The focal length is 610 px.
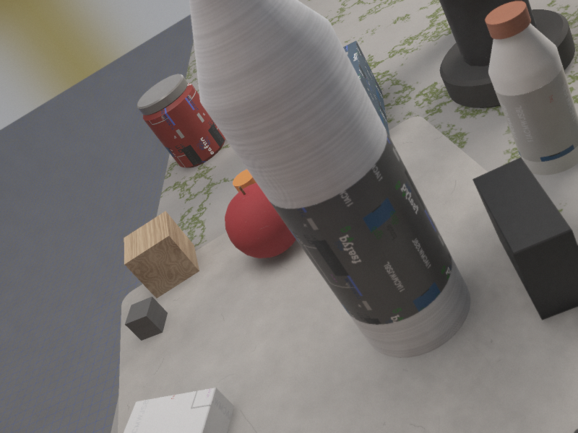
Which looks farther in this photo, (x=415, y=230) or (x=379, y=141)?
(x=415, y=230)

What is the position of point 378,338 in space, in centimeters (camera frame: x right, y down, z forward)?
(6.5, 8.9, 44.2)

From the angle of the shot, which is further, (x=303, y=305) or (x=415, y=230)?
(x=303, y=305)

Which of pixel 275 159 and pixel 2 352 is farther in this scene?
pixel 2 352

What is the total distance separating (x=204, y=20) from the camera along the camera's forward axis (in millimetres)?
322

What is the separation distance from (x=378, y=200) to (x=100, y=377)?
1.618 metres

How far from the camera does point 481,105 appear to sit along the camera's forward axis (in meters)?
0.627

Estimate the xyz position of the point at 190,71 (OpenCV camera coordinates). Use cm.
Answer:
(-20.6, -30.3, 127.5)

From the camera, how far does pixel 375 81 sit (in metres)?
0.750

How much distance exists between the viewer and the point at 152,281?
0.669 meters

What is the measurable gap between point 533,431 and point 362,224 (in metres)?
0.158

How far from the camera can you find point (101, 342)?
192.7cm

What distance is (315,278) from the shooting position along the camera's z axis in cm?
56.5

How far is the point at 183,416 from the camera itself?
0.477 meters

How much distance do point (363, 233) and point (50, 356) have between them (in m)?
1.906

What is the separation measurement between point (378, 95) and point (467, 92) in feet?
0.413

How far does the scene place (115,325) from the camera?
1.960 meters

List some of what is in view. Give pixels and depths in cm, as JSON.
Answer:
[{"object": "box", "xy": [532, 236], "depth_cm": 37.8}, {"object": "block", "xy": [160, 255], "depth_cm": 65.6}, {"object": "bottle", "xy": [532, 91], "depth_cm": 46.4}, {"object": "cube", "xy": [146, 318], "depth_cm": 61.4}]
